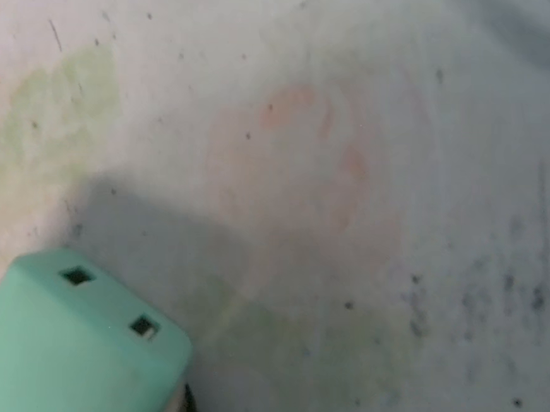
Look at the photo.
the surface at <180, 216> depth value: 10.0 cm
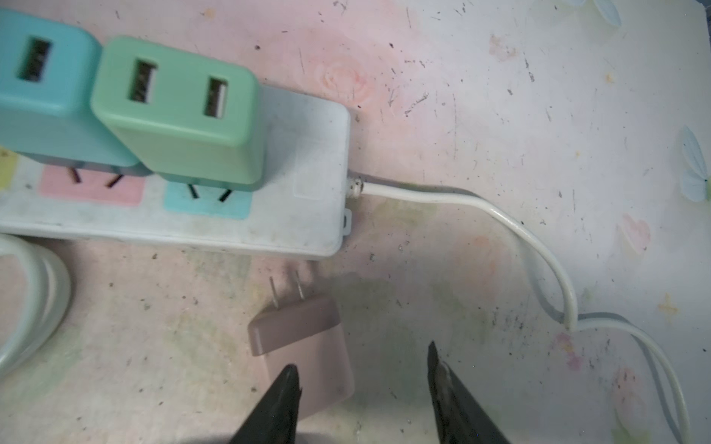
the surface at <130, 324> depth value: 12.5 cm
